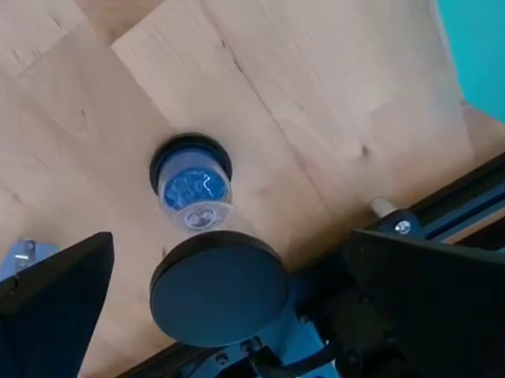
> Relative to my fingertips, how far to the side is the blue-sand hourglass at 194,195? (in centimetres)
Left: 1.4 cm
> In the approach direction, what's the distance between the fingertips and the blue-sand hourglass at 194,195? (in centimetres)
Approx. 6.0 cm
